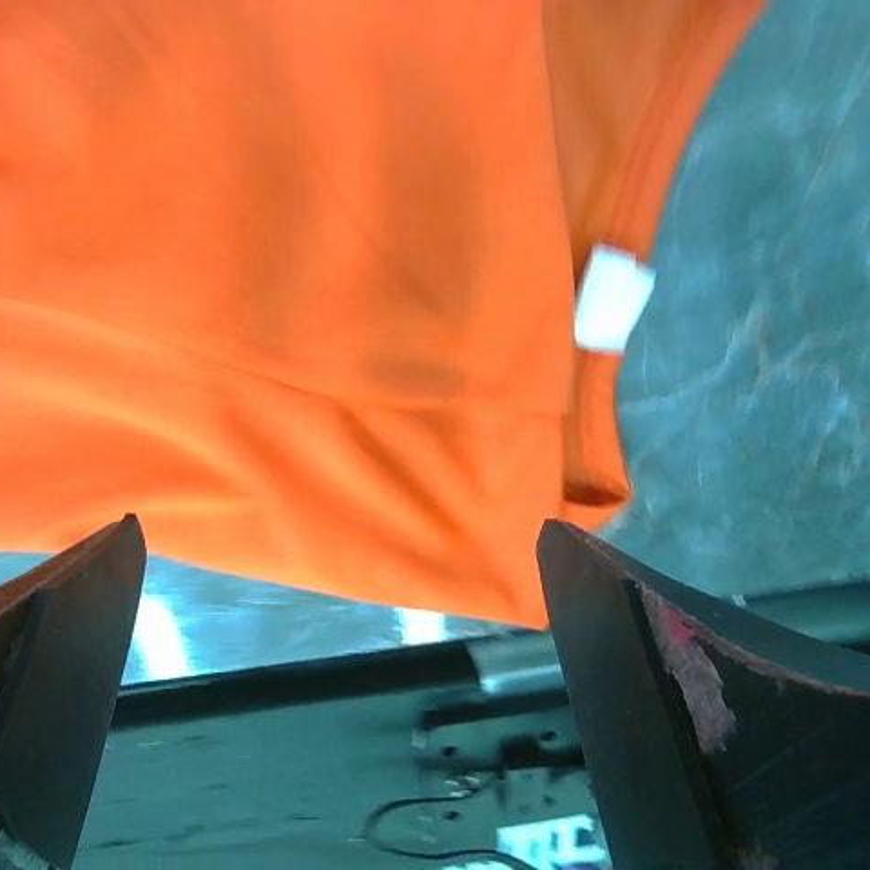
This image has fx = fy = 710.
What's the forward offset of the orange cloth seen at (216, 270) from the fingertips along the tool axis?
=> 7.6 cm
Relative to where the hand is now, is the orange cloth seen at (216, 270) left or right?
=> left
